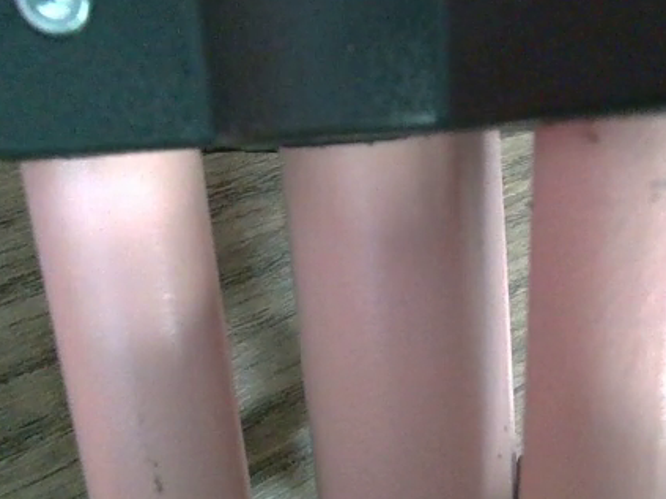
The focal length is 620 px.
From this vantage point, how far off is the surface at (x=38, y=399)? approximately 9.3 centimetres
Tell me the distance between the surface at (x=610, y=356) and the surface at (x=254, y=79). approximately 3.4 centimetres
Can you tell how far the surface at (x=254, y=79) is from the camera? approximately 4.9 centimetres
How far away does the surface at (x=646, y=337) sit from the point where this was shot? approximately 4.3 centimetres
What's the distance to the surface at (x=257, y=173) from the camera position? approximately 10.7 centimetres
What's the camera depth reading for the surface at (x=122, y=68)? approximately 4.9 centimetres
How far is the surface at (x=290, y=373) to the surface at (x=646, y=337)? approximately 7.6 centimetres
